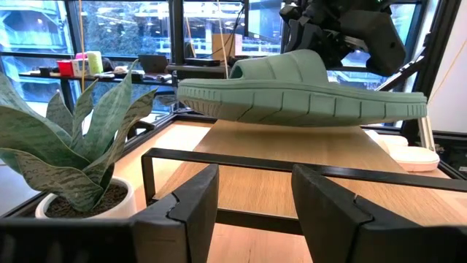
- What up/down adjustment of the end effector, in its own frame, centers it on the green slide? Answer in a sentence.
- Nudge it 17 millimetres up.
- In image terms, is the potted plant left of the end effector?
- yes
- Say whether the arm needs to shift left or right to align with the green slide. Answer in a sentence.
- That's right.
- how far till the fingertips are even with the potted plant
Tell me briefly.
- 102 millimetres.
